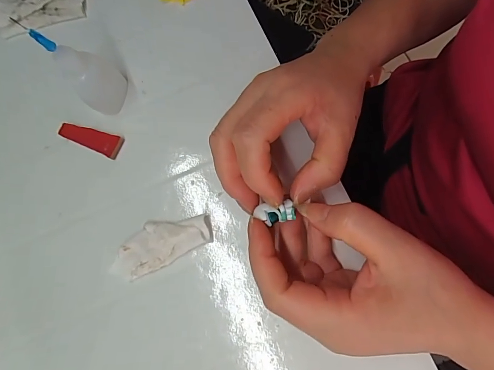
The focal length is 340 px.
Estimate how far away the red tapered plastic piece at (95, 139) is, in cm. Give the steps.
Endpoints: (62, 123), (119, 150)
Actual size ≈ 5.0 cm
Size in pixels = √((119 − 62)² + (150 − 123)²) = 63 px
Distance = focal length × actual size ÷ size in pixels = 340 × 5.0 ÷ 63 = 27.0 cm
